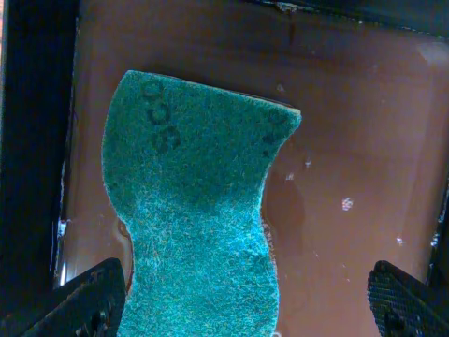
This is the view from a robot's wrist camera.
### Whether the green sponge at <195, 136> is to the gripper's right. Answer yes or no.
No.

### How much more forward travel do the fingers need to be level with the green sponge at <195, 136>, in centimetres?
Roughly 4.0 centimetres.

